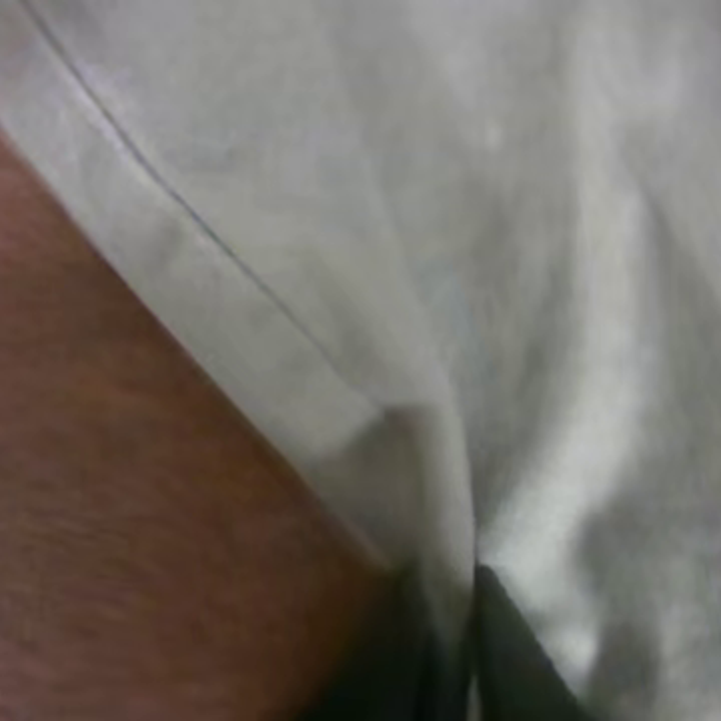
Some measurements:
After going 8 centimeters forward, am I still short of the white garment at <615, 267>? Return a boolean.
false
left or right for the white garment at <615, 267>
right
